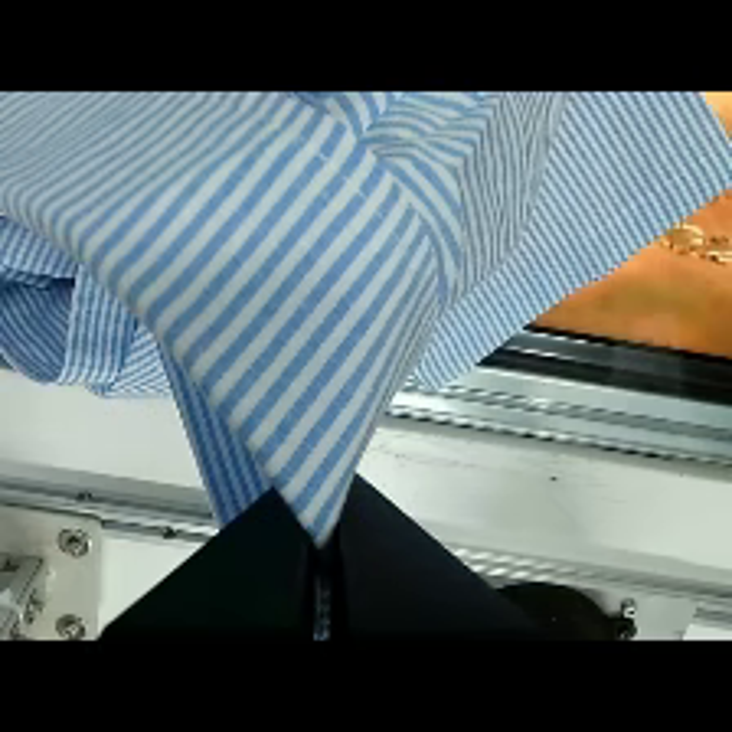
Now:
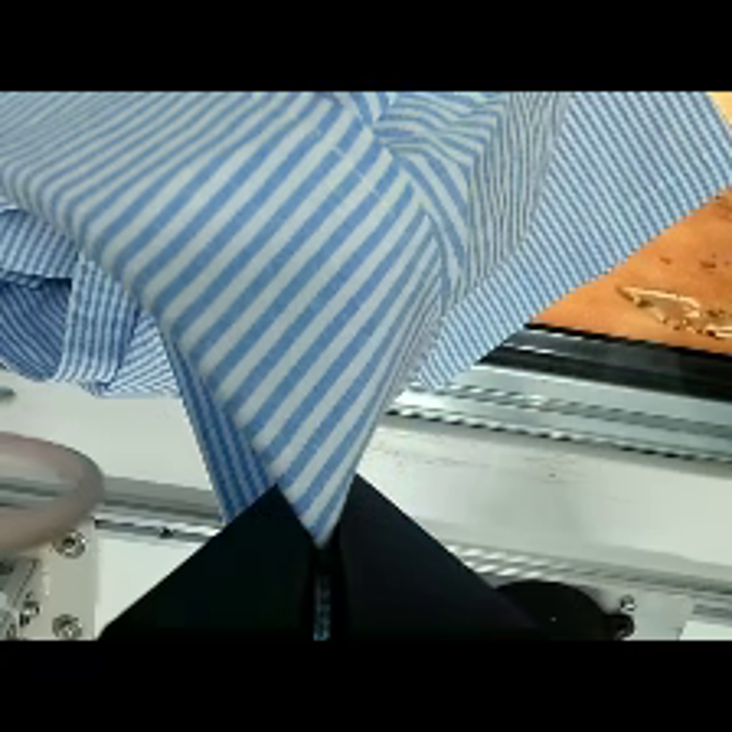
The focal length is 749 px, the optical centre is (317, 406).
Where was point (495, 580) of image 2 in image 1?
[502, 582]
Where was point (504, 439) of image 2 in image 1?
[508, 442]
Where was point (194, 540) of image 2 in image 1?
[196, 540]
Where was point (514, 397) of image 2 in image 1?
[518, 400]
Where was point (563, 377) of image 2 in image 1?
[567, 380]
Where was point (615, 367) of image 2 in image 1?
[620, 370]
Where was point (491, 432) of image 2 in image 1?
[494, 435]
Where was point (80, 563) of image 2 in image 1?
[84, 563]
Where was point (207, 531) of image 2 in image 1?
[210, 531]
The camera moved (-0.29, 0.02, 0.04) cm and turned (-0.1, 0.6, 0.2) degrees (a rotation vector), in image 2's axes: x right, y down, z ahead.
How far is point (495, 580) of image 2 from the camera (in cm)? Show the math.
In image 1: (502, 582)
Lens distortion: small
Corrected for the turn = (502, 582) rotated by (0.1, -0.6, -0.2) degrees = (494, 580)
Parallax in x = 494 - 495 = -1 px, too small to triangulate
Estimated depth ≈ 46.7 cm
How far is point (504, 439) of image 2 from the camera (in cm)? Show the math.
In image 1: (508, 442)
Lens distortion: small
Corrected for the turn = (508, 442) rotated by (0.1, -0.6, -0.2) degrees = (500, 440)
Parallax in x = 500 - 504 = -4 px, too small to triangulate
Estimated depth ≈ 43.0 cm
